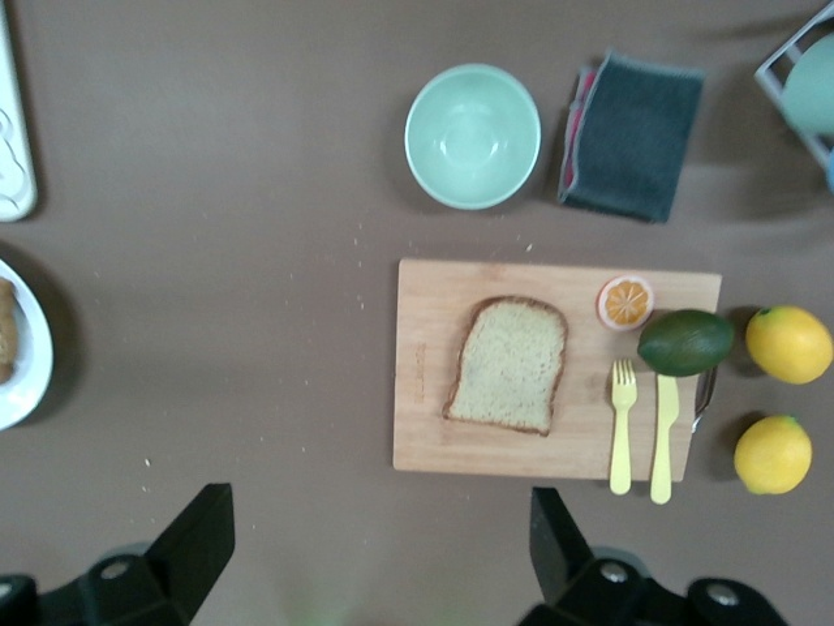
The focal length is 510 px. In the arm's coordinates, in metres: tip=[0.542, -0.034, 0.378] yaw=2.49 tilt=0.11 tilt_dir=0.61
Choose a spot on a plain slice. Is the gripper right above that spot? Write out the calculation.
Plain slice: pixel (511, 361)
Going straight down, the gripper lands at: (417, 296)
Gap right in the picture ≈ 0.097 m
Gap up in the picture ≈ -0.066 m
Picture right, in the arm's axes = (cos(yaw), sin(yaw)) = (cos(2.49), sin(2.49)) = (-0.795, 0.606)
Picture up, in the arm's axes = (-sin(yaw), cos(yaw)) = (-0.606, -0.795)
Move = gap right × picture right + gap up × picture up = 0.097 × (-0.795, 0.606) + (-0.066) × (-0.606, -0.795) = (-0.037, 0.111) m
New position = tip + move = (0.542, -0.034) + (-0.037, 0.111) = (0.505, 0.077) m
Length of the move = √((-0.037)² + 0.111²) = 0.117 m
Lined up (within 0.02 m)? 0.117 ≥ 0.02, so no
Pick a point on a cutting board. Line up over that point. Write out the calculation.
Cutting board: pixel (438, 294)
Going straight down, the gripper lands at: (417, 296)
Gap right in the picture ≈ 0.022 m
Gap up in the picture ≈ 0.003 m
Picture right, in the arm's axes = (cos(yaw), sin(yaw)) = (cos(2.49), sin(2.49)) = (-0.795, 0.606)
Picture up, in the arm's axes = (-sin(yaw), cos(yaw)) = (-0.606, -0.795)
Move = gap right × picture right + gap up × picture up = 0.022 × (-0.795, 0.606) + 0.003 × (-0.606, -0.795) = (-0.019, 0.011) m
New position = tip + move = (0.542, -0.034) + (-0.019, 0.011) = (0.523, -0.023) m
Length of the move = √((-0.019)² + 0.011²) = 0.022 m
Lined up before moving (within 0.02 m)? 0.022 ≥ 0.02, so no
